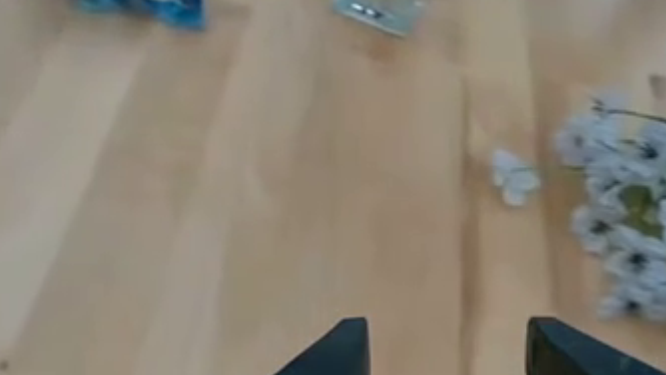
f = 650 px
> The small white bud at pixel (515, 178) is how far from point (625, 98)? [meters]
0.131 meters
> How much further from the lens than point (294, 318) is point (451, 120)? [meters]
0.100 meters
> Give the depth of the small white bud at pixel (515, 178) relative to the camera. [meters]
0.370 meters
> Find the distance between point (294, 318) and point (583, 134). [meters]
0.216 meters
> How far is point (373, 86) from where the picture was taken? [meters]
0.401 meters
